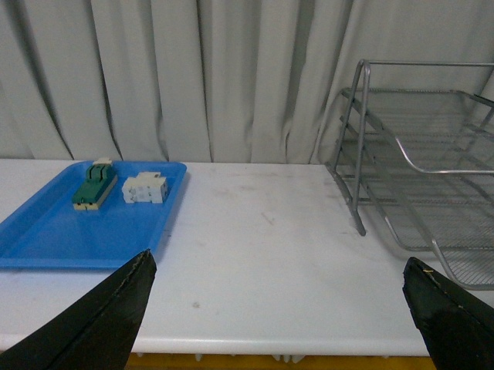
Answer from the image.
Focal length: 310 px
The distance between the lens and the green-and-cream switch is fifty-nine centimetres.
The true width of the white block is nine centimetres.
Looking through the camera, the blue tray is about fifty-two centimetres away.
